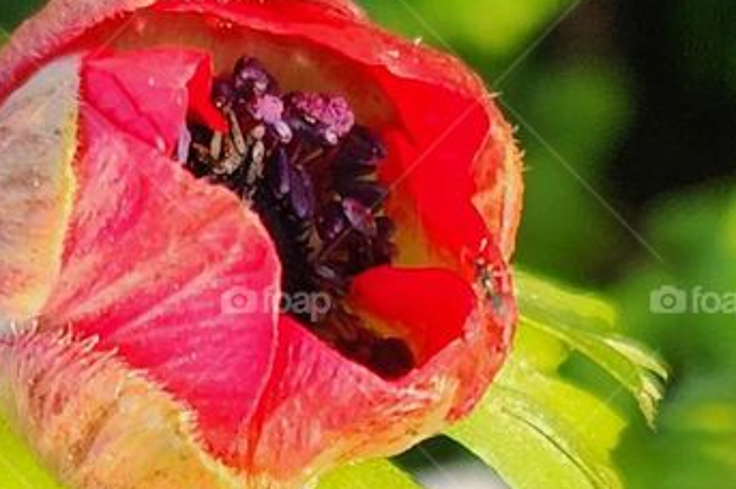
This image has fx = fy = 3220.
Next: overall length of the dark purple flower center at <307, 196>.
Approximately 1.9 cm.
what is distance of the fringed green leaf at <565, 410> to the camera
Approximately 19.1 cm.
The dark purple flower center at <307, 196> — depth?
Approximately 17.7 cm.
